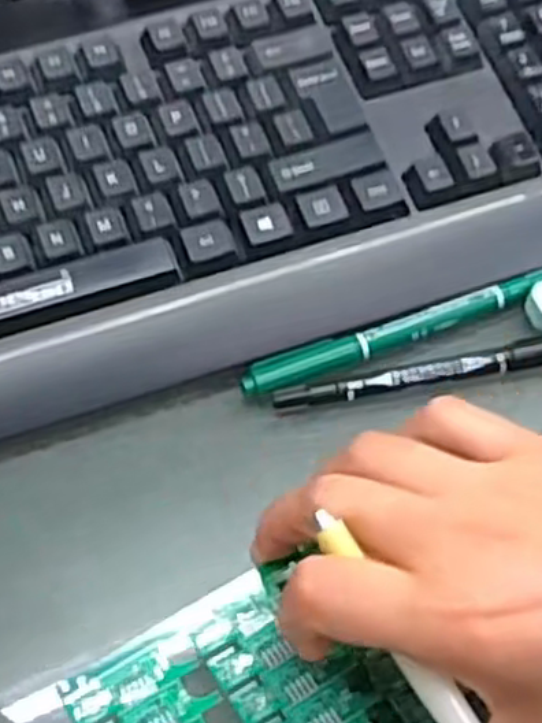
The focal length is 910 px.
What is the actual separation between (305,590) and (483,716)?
66 millimetres

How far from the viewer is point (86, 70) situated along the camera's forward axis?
0.395 m

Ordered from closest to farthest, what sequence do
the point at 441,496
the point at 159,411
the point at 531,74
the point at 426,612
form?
1. the point at 426,612
2. the point at 441,496
3. the point at 159,411
4. the point at 531,74

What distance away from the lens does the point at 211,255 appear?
36.2cm

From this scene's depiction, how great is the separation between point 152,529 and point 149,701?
0.077 metres

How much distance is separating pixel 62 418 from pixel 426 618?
0.177 m

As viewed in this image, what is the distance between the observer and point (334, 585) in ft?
0.793

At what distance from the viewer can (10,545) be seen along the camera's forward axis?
32.4 centimetres

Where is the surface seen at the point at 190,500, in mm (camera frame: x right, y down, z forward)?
(-30, 52, 336)

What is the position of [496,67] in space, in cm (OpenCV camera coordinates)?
(9.5, -12.2, 41.4)

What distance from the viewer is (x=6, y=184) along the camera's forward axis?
0.367m

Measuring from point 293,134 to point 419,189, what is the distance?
0.183 feet

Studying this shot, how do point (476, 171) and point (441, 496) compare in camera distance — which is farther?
point (476, 171)

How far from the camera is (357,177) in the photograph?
0.382m

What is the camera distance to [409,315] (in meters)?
0.372

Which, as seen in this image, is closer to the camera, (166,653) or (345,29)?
(166,653)

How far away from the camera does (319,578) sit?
0.801 ft

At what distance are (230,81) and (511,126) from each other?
0.118 m

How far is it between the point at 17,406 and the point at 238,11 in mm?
196

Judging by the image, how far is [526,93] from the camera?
16.05 inches

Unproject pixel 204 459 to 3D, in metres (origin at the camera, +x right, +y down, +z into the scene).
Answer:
(-0.025, 0.038, 0.345)

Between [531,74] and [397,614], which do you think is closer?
[397,614]

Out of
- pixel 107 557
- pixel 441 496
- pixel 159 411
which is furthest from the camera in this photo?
pixel 159 411
